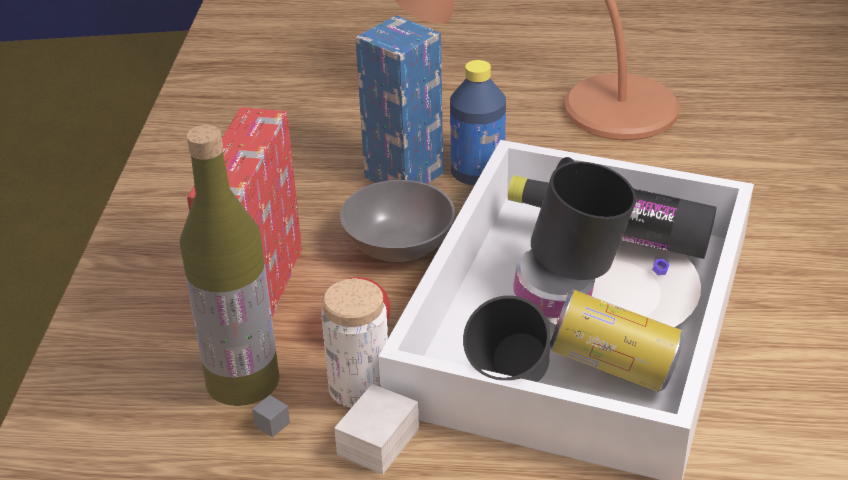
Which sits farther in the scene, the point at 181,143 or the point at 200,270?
the point at 181,143

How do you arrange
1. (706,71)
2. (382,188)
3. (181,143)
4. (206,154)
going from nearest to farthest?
(206,154), (382,188), (181,143), (706,71)

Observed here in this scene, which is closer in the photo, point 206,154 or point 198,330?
point 206,154

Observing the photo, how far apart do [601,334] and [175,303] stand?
481 millimetres

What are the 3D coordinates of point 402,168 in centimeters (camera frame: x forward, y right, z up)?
(149.8, -2.6, 8.7)

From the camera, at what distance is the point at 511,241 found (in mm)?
1446

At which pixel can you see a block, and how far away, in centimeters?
(377, 428), 116.7 centimeters

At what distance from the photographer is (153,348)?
1.318 m

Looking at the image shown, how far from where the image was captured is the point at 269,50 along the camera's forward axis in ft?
6.003

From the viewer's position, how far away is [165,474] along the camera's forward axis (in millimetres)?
1177

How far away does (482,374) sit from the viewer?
3.826 feet

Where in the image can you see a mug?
[576,232]

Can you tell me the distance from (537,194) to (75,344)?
1.759ft

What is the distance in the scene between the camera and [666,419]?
1.115m

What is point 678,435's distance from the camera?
3.659 ft

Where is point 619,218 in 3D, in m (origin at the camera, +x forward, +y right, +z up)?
(1.254, 0.199, 0.022)

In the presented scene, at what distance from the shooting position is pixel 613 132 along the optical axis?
1606 millimetres

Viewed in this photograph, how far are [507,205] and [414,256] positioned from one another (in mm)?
169

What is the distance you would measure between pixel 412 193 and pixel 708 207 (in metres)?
0.347
